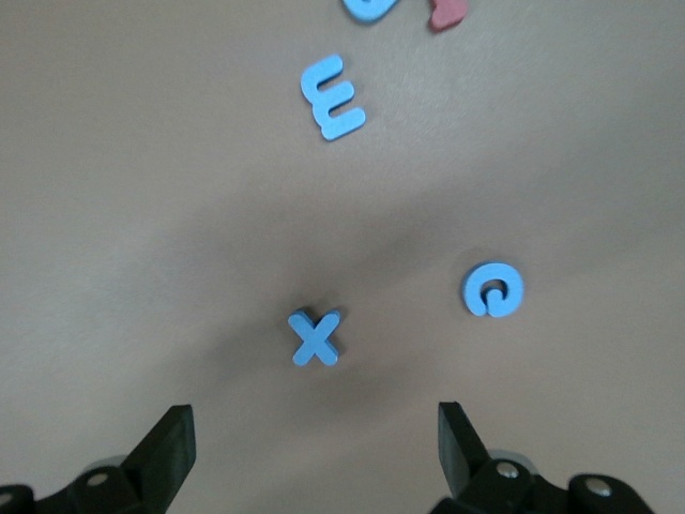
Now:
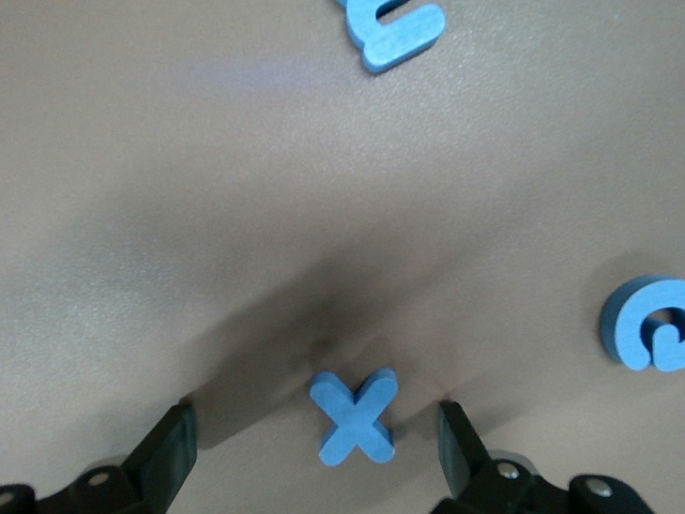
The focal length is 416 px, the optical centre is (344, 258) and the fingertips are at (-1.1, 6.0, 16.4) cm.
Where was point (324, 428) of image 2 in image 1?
[296, 344]
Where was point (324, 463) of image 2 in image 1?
[296, 364]
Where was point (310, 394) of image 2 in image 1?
[288, 321]
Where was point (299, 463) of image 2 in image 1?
[280, 364]
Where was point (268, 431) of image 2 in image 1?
[263, 343]
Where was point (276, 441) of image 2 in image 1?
[267, 349]
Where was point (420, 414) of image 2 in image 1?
[353, 338]
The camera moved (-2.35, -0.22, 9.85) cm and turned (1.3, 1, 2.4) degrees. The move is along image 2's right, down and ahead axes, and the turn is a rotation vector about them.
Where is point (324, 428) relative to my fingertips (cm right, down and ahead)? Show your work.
Match in image 1: (296, 344)
Lens distortion: small
Without the rotation = (296, 344) rotated by (-1.3, -1, -2.4) degrees = (292, 356)
Disparity in y = 356 − 428 = -72 px
Pixels from centre = 356 − 258 = 98 px
Depth = (focal length × move down − pixels from centre × move ahead) / disparity = (416 × (-0.22) − 98 × 9.85) / (-72) = (-91.52 − 965.3) / (-72) = -1056.82 / (-72) = 14.7 cm
Right of the camera = (x − centre x) × depth / focal length = (324 − 344) × 14.7 / 416 = -0.7 cm
Down from the camera = (y − centre y) × depth / focal length = (428 − 258) × 14.7 / 416 = 6.0 cm
From the fingertips = (right, down, depth) − fingertips = (-0.7, 6.0, 14.7) − (-1.1, 6.0, 16.4) = (0.4, 0.0, -1.7) cm
If I closed now, would that point be between the fingertips? yes
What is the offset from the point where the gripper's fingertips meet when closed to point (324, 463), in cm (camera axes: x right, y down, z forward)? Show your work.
Match in image 1: (296, 364)
Lens distortion: small
Without the rotation = (296, 364) rotated by (-1.3, -1, -2.4) degrees = (293, 376)
Disparity in y = 376 − 463 = -87 px
Pixels from centre = 376 − 258 = 118 px
Depth = (focal length × move down − pixels from centre × move ahead) / disparity = (416 × (-0.22) − 118 × 9.85) / (-87) = (-91.52 − 1162.3) / (-87) = -1253.82 / (-87) = 14.4 cm
Right of the camera = (x − centre x) × depth / focal length = (324 − 344) × 14.4 / 416 = -0.7 cm
Down from the camera = (y − centre y) × depth / focal length = (463 − 258) × 14.4 / 416 = 7.1 cm
From the fingertips = (right, down, depth) − fingertips = (-0.7, 7.1, 14.4) − (-1.1, 6.0, 16.4) = (0.4, 1.1, -2.0) cm
If I closed now, would that point be between the fingertips? yes
